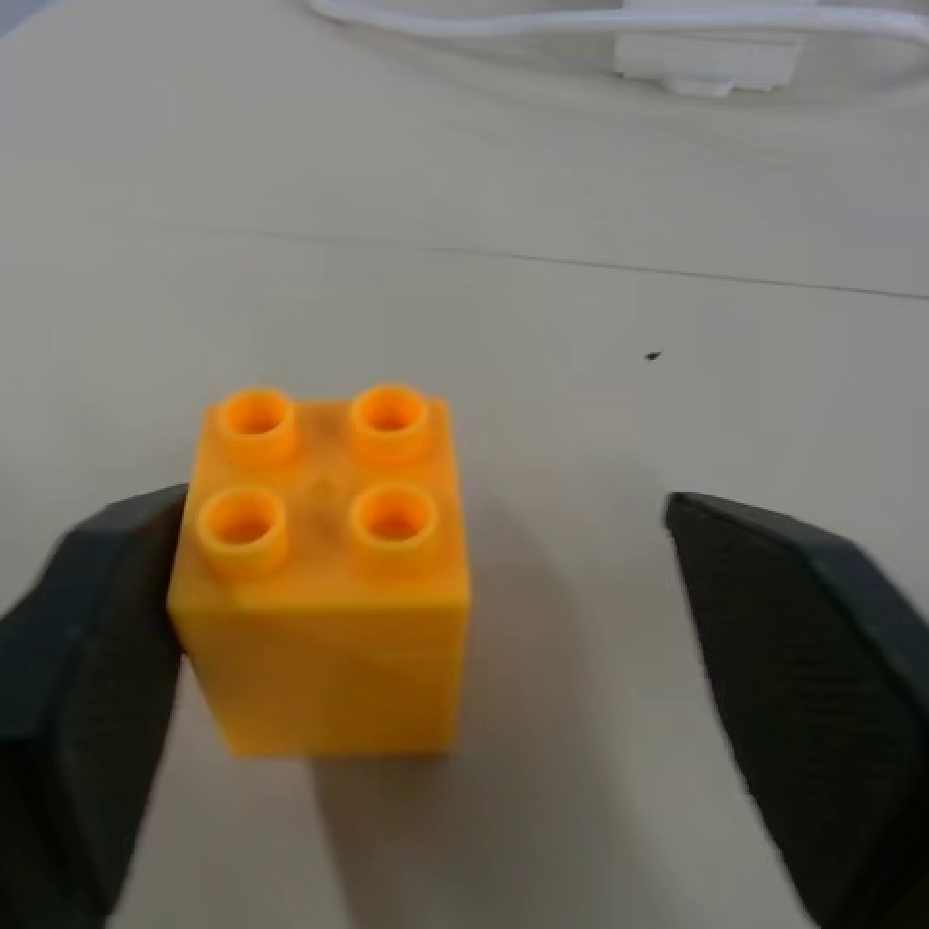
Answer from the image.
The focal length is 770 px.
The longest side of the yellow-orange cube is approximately 0.046 m.
